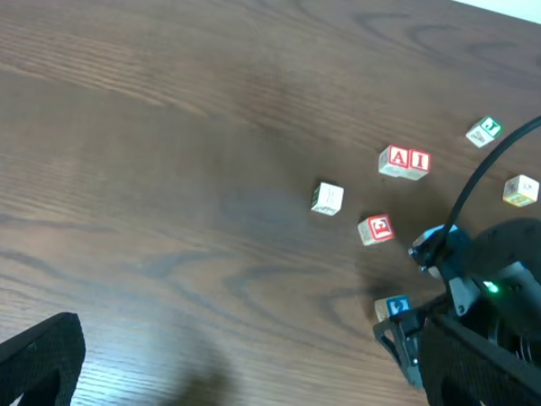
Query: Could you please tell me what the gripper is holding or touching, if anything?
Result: The gripper at the bottom edge doesn't appear to be holding anything.
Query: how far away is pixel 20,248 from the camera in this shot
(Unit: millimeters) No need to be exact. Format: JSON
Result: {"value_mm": 399}
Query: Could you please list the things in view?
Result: Lettered cubes, wooden surface, black gripper fingers, black device with a cable
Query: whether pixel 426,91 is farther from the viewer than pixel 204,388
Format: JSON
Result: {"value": true}
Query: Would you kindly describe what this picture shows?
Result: Several small lettered cubes are scattered on a dark wooden surface, with black gripper fingers at the bottom edge and a black device with a cable and a green light on the right.
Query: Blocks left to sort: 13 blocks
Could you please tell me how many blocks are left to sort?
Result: 13 blocks
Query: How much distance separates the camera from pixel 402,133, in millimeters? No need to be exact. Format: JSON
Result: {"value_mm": 555}
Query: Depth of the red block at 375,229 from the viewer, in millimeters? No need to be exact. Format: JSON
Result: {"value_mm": 463}
